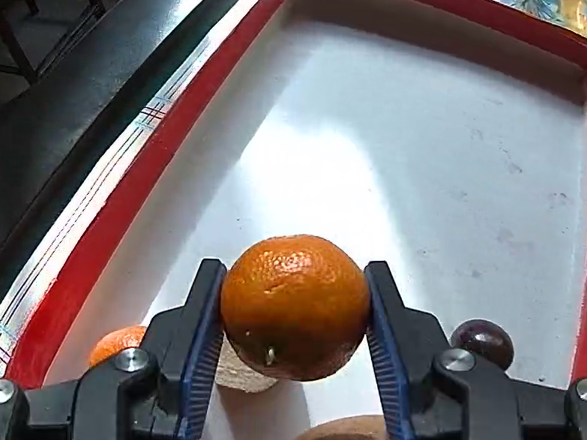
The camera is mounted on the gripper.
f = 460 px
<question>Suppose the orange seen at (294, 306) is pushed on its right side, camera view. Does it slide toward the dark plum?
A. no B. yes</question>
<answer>A</answer>
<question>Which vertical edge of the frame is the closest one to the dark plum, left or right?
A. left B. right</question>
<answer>B</answer>
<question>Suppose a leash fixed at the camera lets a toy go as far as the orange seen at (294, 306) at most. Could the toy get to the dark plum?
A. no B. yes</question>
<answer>A</answer>
